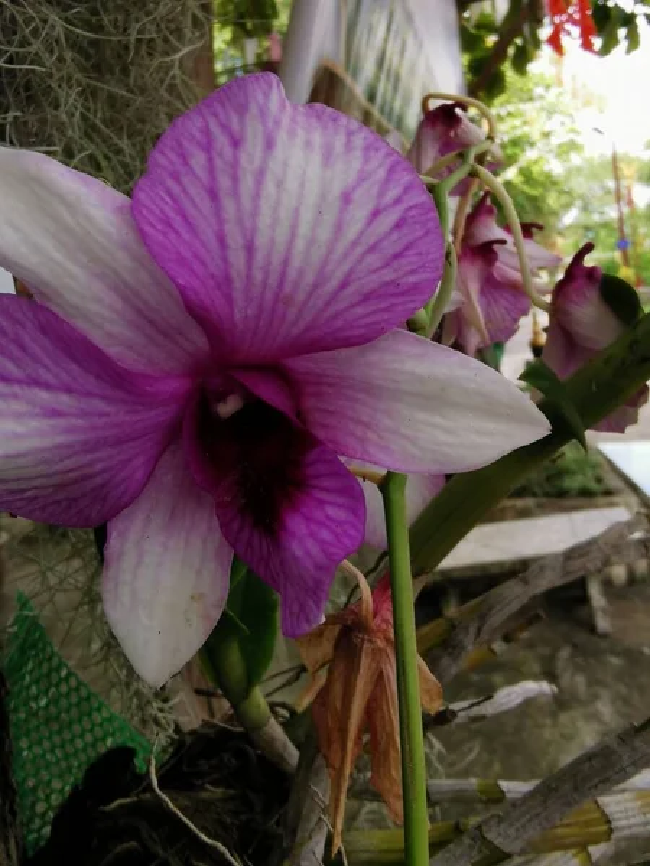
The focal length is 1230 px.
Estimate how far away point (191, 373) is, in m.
0.151
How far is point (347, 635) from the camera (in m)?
0.187
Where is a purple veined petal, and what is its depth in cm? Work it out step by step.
Position in the image: (286, 224)
Opposite edges: (153, 149), (425, 299)
Apparent size = sqrt((425 - 153)^2 + (299 - 149)^2) = 311 px
True size: about 3.5 cm
Distance = focal length * true size / apparent size = 1230 * 3.5 / 311 = 13.8 cm
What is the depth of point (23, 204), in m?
0.140
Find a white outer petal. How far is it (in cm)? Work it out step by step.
Position in the image: (412, 404)
Opposite edges: (293, 381), (548, 427)
Apparent size = sqrt((548 - 293)^2 + (427 - 381)^2) = 259 px
True size: about 3.1 cm
Distance = focal length * true size / apparent size = 1230 * 3.1 / 259 = 14.7 cm
